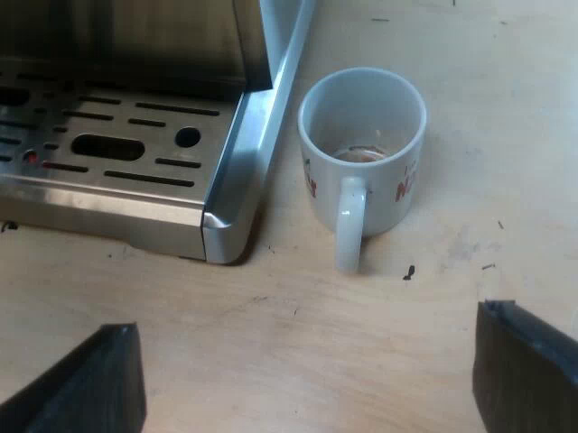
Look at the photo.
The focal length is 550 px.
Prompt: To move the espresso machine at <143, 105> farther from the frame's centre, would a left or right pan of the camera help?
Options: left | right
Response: right

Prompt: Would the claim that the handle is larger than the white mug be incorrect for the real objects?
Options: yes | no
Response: yes

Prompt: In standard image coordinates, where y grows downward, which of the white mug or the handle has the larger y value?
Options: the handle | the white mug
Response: the handle

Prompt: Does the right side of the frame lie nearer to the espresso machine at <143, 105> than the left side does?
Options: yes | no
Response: no

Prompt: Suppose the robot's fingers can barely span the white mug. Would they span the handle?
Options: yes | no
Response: yes

